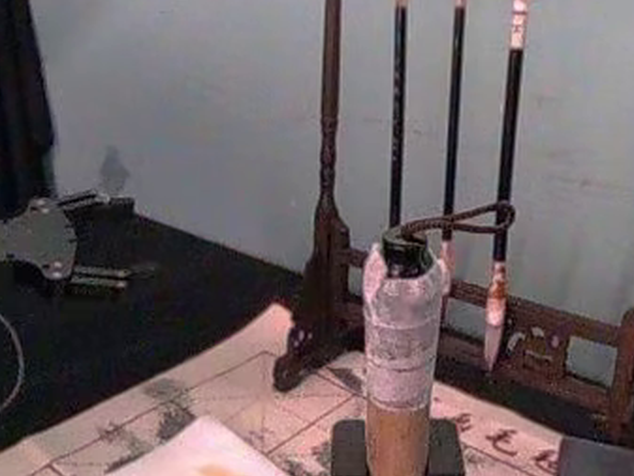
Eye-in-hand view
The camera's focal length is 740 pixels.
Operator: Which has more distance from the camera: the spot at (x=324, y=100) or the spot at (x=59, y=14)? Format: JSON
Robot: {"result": "spot at (x=59, y=14)"}
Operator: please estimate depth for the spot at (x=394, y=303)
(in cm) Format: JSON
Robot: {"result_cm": 12.2}
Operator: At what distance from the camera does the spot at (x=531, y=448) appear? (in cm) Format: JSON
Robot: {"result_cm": 51.0}
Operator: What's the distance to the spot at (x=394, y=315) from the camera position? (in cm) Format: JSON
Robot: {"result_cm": 12.3}
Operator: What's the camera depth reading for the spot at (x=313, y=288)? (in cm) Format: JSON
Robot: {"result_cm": 58.2}
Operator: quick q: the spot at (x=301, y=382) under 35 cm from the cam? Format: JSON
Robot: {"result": false}
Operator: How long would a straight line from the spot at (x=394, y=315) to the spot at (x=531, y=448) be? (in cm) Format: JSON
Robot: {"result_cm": 43.1}
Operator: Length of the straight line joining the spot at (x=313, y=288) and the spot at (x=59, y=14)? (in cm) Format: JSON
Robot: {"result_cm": 62.9}
